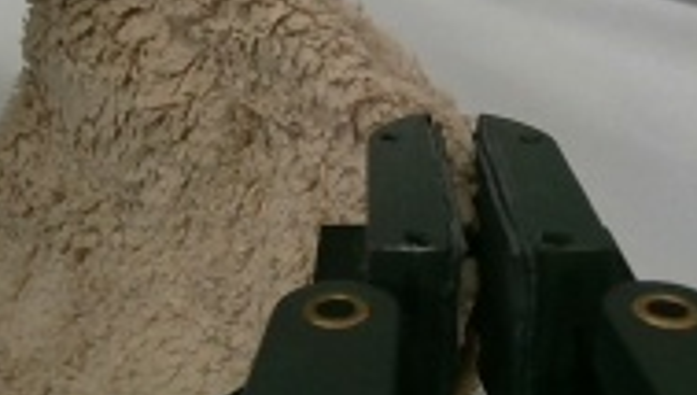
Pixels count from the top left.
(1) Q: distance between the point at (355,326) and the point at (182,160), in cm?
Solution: 9.9 centimetres
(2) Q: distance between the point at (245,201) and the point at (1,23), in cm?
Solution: 19.3 centimetres
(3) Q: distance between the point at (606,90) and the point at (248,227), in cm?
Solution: 10.2 centimetres
